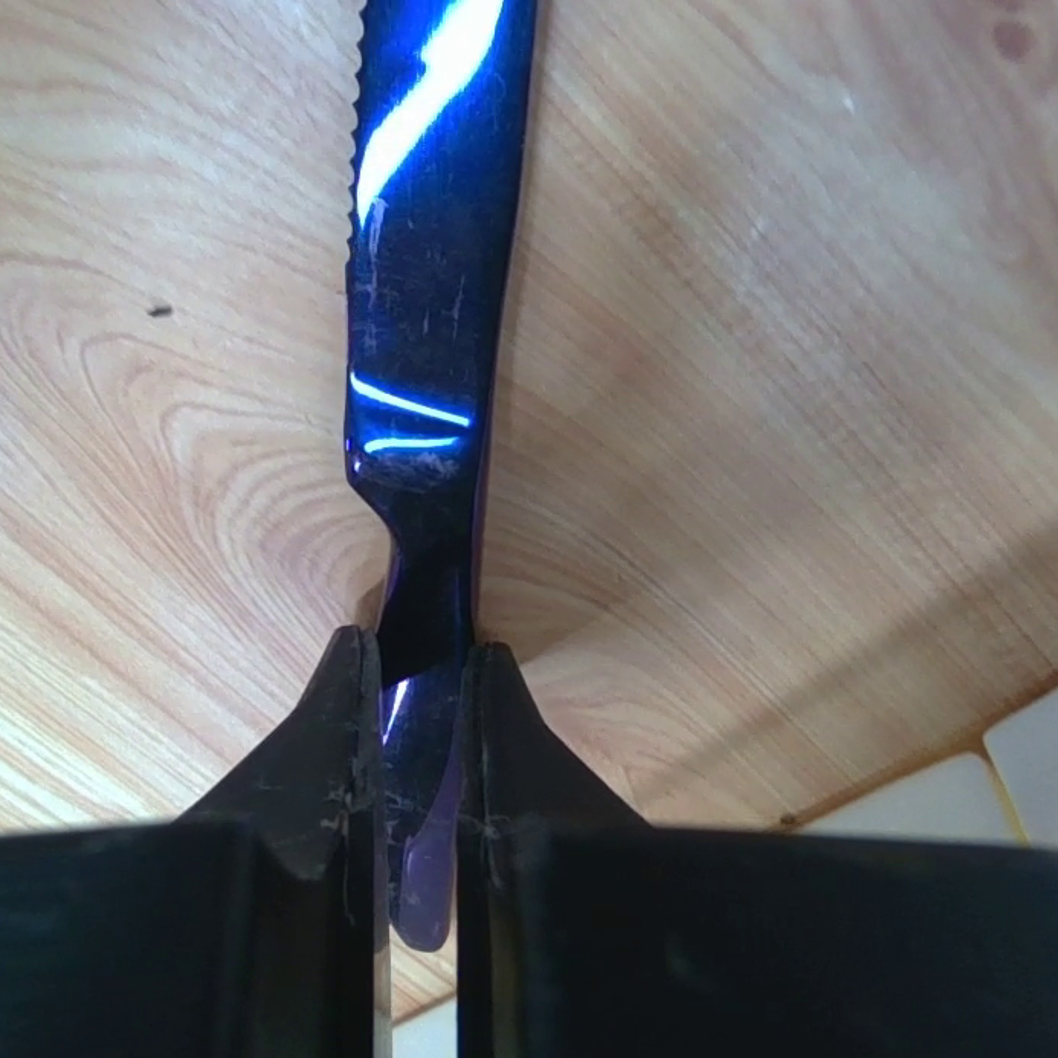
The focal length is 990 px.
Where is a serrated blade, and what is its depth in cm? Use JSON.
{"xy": [449, 48], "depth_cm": 10.5}
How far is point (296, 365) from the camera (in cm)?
13.0
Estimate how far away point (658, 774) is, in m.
0.164
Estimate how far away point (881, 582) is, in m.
0.137
